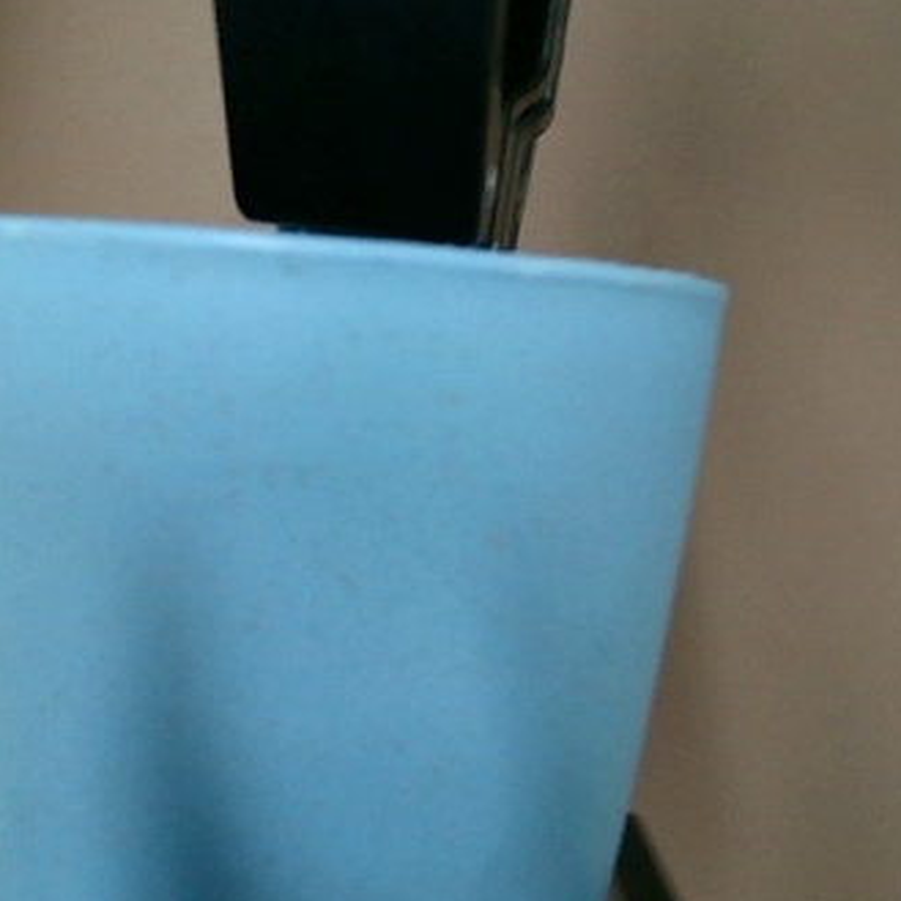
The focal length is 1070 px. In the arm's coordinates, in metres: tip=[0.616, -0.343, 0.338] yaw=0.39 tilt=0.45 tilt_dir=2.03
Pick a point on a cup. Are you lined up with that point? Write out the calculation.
Cup: pixel (308, 650)
Where the gripper would land: (330, 845)
Error right in the picture ≈ 0.006 m (as if seen from straight overhead; perspective puts the point's pixel left of the landing spot)
Error up in the picture ≈ 0.016 m
Picture right, in the arm's axes = (cos(yaw), sin(yaw)) = (cos(0.39), sin(0.39)) = (0.925, 0.380)
Picture up, in the arm's axes = (-sin(yaw), cos(yaw)) = (-0.380, 0.925)
Move = error right × picture right + error up × picture up = 0.006 × (0.925, 0.380) + 0.016 × (-0.380, 0.925) = (-0.001, 0.017) m
Goal = tip + move = (0.616, -0.343) + (-0.001, 0.017) = (0.615, -0.326) m
Length of the move = √((-0.001)² + 0.017²) = 0.017 m
Lined up (within 0.02 m)? 0.017 < 0.02, so yes
